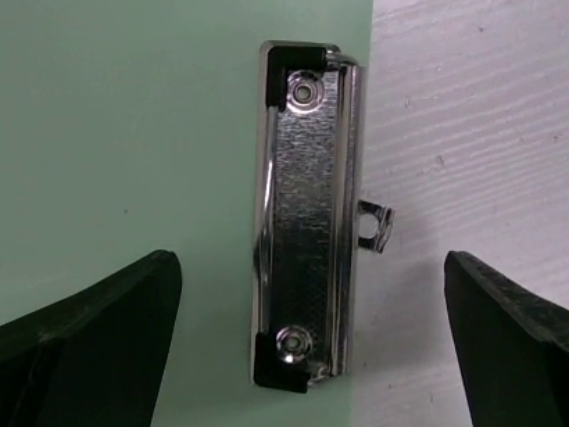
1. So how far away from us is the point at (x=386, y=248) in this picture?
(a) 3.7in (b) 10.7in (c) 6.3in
(c)
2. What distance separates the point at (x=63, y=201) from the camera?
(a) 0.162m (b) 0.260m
(a)
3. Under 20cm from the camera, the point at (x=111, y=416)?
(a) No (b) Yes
(b)
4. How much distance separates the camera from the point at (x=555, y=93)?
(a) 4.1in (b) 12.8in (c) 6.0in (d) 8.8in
(c)
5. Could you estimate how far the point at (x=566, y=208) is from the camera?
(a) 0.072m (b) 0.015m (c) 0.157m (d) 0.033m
(c)
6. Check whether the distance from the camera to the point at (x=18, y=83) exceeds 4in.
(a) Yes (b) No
(a)
